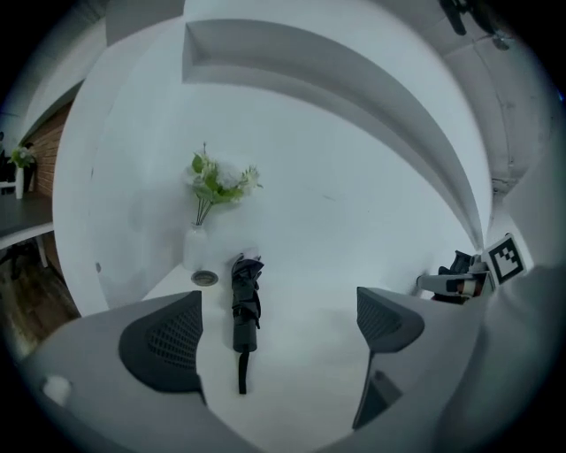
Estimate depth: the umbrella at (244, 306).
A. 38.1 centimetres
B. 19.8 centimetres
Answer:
B
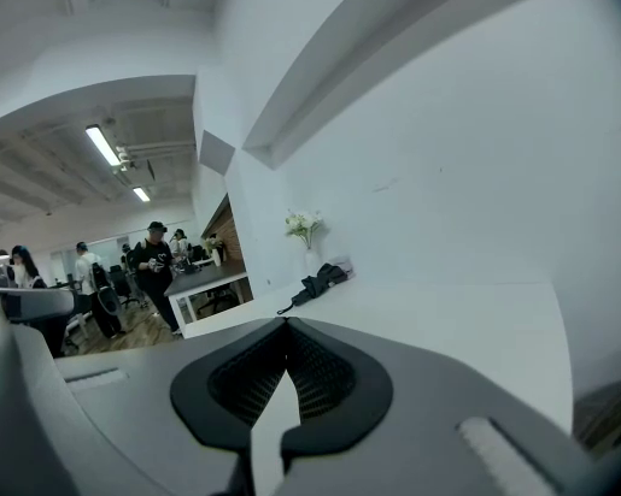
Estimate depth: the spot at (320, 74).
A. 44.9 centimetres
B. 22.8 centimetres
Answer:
A
